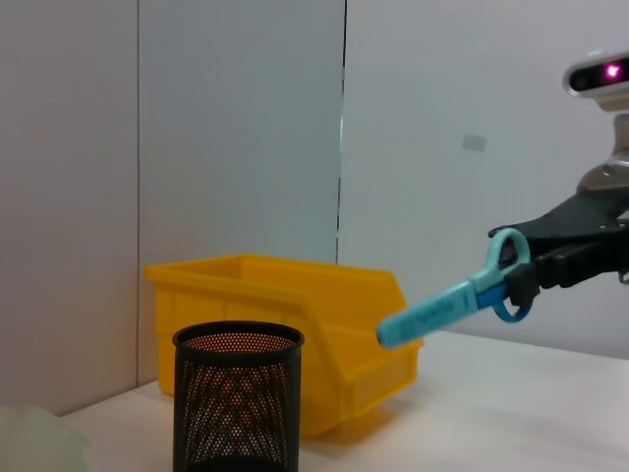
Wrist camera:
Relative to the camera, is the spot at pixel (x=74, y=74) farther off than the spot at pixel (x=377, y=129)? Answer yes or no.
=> No.
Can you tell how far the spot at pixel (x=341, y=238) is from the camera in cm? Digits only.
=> 91.7
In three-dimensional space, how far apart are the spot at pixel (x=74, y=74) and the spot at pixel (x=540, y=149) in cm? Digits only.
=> 57.0
